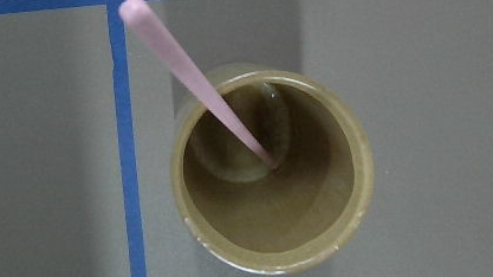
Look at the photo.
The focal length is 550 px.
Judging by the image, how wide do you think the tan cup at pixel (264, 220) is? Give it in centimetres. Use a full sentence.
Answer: The tan cup at pixel (264, 220) measures 7.9 cm across.
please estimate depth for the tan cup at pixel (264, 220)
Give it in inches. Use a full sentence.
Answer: From where the picture was taken, the tan cup at pixel (264, 220) is about 10.4 in away.
